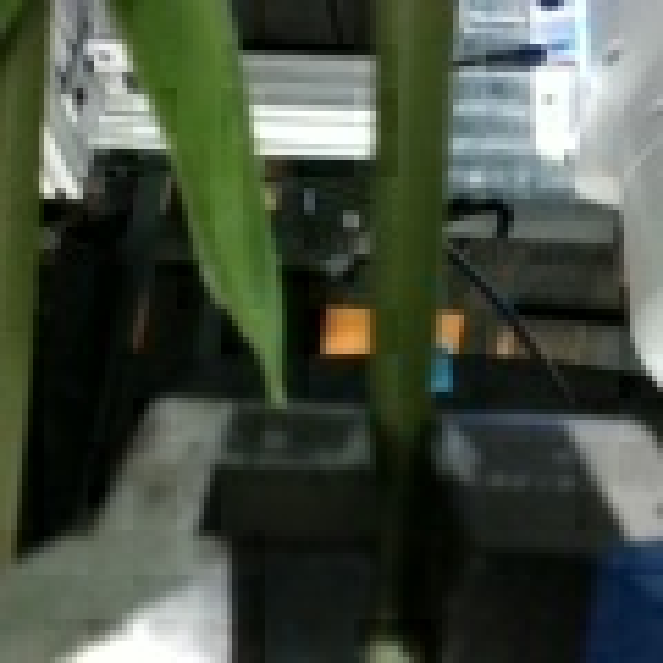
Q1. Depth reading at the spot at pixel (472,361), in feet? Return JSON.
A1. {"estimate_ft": 3.7}

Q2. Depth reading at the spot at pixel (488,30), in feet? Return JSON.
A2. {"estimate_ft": 1.6}

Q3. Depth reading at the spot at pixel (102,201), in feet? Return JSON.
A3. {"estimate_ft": 6.4}

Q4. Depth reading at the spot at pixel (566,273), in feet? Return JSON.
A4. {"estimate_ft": 6.9}

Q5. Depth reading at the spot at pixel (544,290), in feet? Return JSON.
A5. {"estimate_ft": 7.1}

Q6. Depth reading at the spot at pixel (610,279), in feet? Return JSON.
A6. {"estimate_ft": 6.9}

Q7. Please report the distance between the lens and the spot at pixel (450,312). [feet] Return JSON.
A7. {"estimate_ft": 7.5}

